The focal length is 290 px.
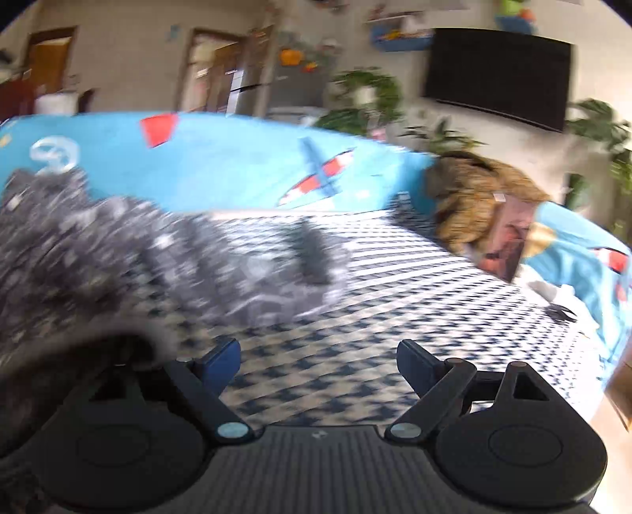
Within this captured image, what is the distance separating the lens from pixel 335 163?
550 millimetres

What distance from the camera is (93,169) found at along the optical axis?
30.9 cm

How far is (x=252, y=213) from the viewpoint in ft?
1.498

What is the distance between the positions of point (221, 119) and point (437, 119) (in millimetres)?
1453

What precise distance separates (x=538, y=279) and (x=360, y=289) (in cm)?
35.7

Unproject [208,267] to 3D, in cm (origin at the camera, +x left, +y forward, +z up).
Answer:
(9.7, 24.8, 0.7)

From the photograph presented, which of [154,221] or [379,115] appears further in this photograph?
[379,115]

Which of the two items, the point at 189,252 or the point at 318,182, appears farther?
the point at 318,182

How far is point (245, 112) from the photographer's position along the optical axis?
2.084 meters

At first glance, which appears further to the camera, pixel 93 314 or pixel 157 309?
pixel 157 309

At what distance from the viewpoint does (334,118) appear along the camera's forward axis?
60.67 inches

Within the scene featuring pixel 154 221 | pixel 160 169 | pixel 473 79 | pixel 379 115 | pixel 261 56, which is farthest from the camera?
pixel 261 56

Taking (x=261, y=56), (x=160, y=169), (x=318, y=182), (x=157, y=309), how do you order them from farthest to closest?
(x=261, y=56), (x=318, y=182), (x=160, y=169), (x=157, y=309)

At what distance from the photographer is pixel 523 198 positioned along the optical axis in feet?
1.392

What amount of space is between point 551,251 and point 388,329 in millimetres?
387

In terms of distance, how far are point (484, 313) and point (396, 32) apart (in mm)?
1948

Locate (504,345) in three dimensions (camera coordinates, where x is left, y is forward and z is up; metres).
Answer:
(-0.193, 0.256, -0.073)

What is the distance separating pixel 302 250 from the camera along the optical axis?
1.225ft

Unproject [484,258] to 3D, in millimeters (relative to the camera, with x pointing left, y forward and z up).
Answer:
(-287, 450, 29)

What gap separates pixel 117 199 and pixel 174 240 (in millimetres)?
141

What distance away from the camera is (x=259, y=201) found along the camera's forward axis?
1.559 ft

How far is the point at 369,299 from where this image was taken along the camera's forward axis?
0.299m

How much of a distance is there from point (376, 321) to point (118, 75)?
418.8 centimetres
